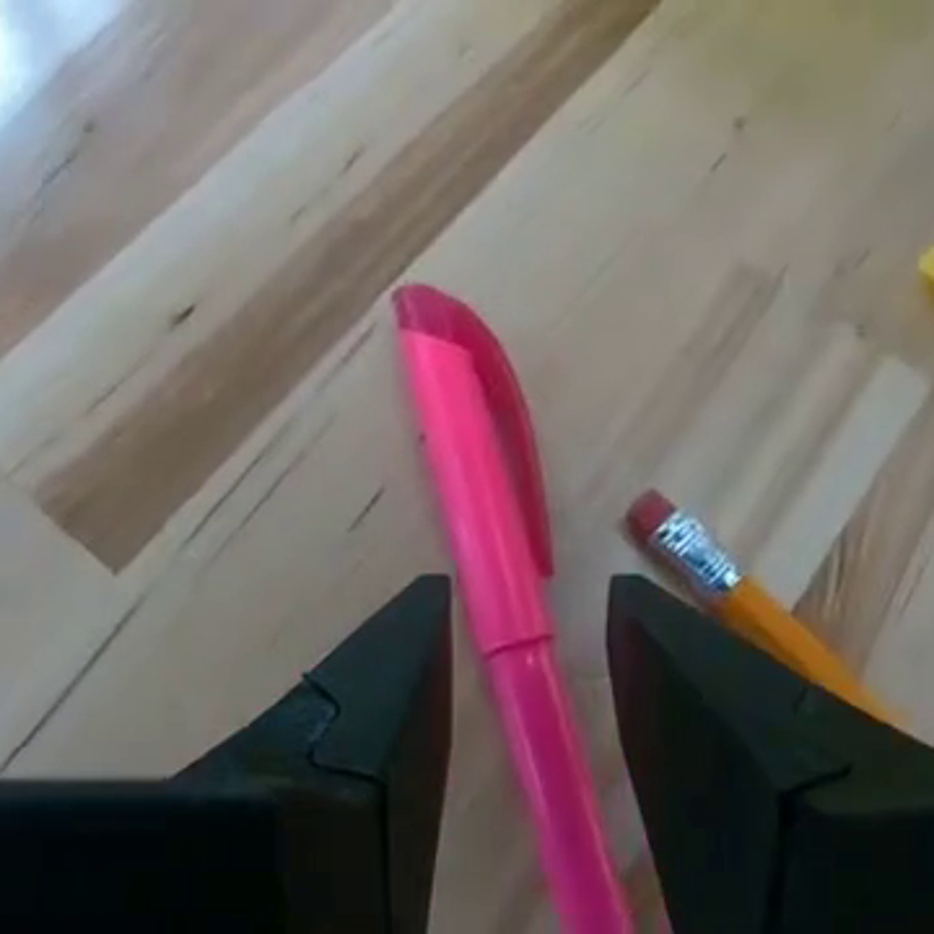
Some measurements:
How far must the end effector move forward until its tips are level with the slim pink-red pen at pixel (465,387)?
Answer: Depth-wise, along the approach, the slim pink-red pen at pixel (465,387) lies in front of the fingers by 3.7cm.
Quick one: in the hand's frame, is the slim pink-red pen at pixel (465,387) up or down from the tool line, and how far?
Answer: The up/down move of the end effector in its own frame that lines it up with the slim pink-red pen at pixel (465,387) is 2.2cm up.
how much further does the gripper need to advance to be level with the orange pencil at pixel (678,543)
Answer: Looking down the gripper's axis, the fingertips are behind the orange pencil at pixel (678,543) by 2.6cm.
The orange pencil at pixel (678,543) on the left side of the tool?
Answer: No
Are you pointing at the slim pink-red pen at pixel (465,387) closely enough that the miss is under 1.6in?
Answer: Yes
